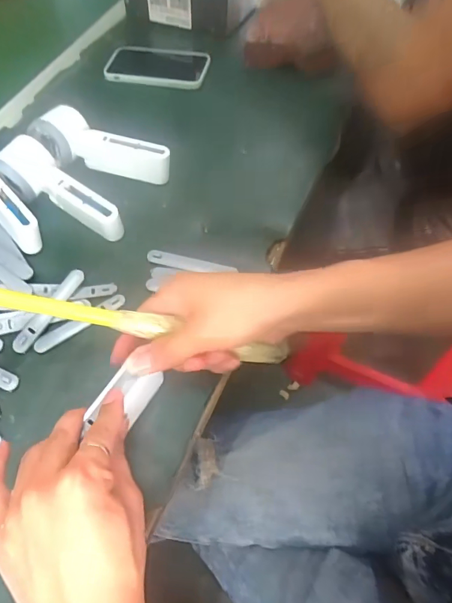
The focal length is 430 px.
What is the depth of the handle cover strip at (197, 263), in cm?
44.6
